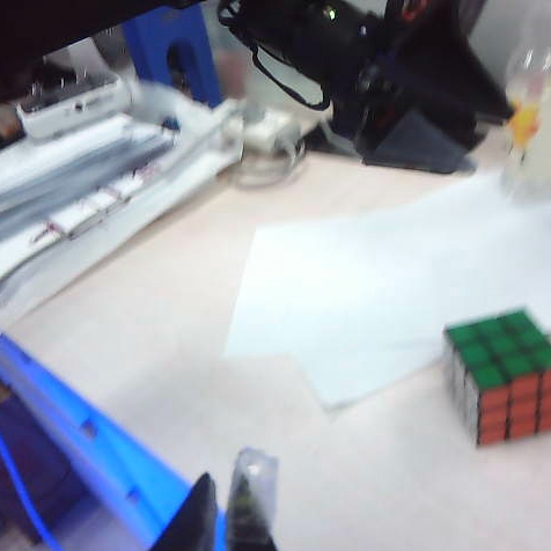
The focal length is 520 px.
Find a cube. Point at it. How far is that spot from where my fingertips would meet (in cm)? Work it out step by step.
Where the fingertips would meet: at (222, 481), depth ≈ 9.6 cm
Cube: at (508, 375), depth ≈ 32.1 cm
Ahead = object depth - fingertip depth = 32.1 - 9.6 = 22.5 cm
Right of the fingertips ≈ 15.3 cm
Down from the fingertips ≈ 2.3 cm
Total distance = √(ahead² + right² + down²) = √(22.5² + 15.3² + 2.3²) = 27.3 cm
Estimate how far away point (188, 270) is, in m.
0.60
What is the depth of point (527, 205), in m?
0.55
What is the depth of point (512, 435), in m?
0.34
